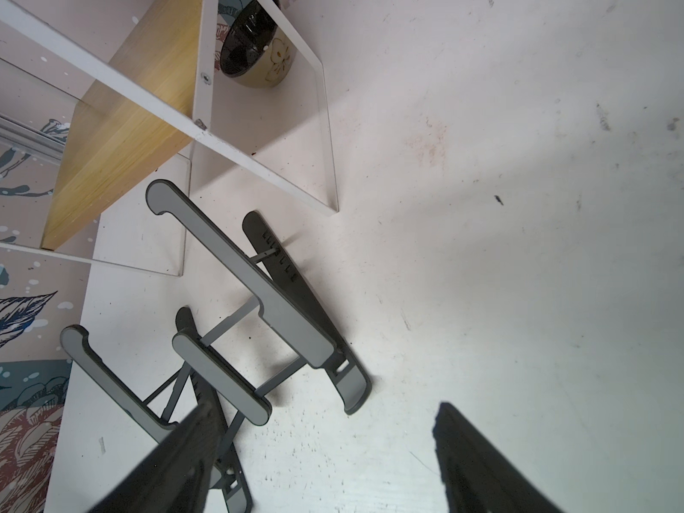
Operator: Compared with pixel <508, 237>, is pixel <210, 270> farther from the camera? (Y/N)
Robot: Y
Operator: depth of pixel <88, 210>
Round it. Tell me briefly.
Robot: From where the picture was taken, pixel <88, 210> is about 0.24 m away.
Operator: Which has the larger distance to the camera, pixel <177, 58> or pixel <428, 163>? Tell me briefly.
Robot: Looking at pixel <177, 58> and pixel <428, 163>, the one further back is pixel <428, 163>.
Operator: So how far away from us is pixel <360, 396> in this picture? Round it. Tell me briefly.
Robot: The z-distance from the camera to pixel <360, 396> is 0.24 m.
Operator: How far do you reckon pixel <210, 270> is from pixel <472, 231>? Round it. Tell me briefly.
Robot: In the real scene, pixel <210, 270> and pixel <472, 231> are separated by 0.33 m, point to point.
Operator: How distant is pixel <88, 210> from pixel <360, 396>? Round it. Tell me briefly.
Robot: Pixel <360, 396> and pixel <88, 210> are 0.28 m apart.
